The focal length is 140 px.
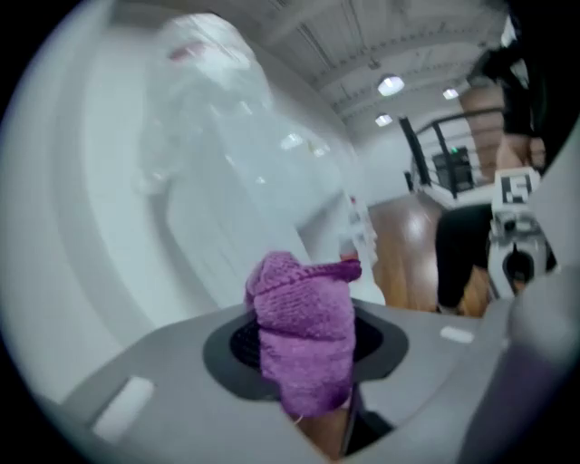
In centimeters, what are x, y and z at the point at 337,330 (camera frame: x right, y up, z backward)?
(2.3, -5.5, -6.3)

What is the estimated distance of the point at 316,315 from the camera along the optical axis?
0.07 metres

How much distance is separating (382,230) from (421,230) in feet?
1.72

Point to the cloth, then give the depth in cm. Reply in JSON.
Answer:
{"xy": [303, 341], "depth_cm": 6.3}

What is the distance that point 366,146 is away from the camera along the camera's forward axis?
3719 mm

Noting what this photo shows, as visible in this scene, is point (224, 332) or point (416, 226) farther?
point (416, 226)

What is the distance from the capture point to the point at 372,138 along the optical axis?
11.702ft

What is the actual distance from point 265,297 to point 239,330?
2.3 cm

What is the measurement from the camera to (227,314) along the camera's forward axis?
0.233 ft

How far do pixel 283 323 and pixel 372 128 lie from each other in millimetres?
5382

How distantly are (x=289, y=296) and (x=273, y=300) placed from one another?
0.01 metres

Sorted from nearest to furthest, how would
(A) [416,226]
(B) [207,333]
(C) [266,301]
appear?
(B) [207,333] < (C) [266,301] < (A) [416,226]

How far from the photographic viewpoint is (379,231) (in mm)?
1676

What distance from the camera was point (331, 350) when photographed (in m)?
0.06

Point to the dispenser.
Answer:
(208, 207)

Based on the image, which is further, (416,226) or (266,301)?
(416,226)

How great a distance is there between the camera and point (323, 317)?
2.59 inches

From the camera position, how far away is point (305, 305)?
67 mm

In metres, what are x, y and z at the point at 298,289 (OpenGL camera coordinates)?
(0.002, -0.033, -0.071)
